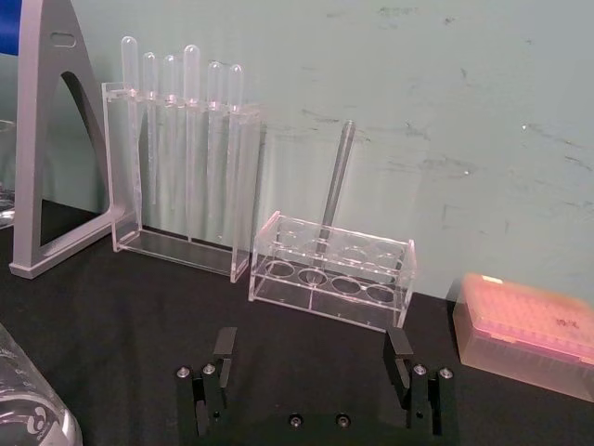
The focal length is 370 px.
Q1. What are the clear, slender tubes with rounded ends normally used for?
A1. They are test tubes, normally used to hold, mix or heat small amounts of substances in a laboratory.

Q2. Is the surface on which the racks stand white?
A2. No, it is black.

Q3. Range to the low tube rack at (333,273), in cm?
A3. 42.4 cm

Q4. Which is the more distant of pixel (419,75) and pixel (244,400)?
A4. pixel (419,75)

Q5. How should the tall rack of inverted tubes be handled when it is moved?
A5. It should be held steadily by its frame and kept upright so that the tubes do not fall out and break.

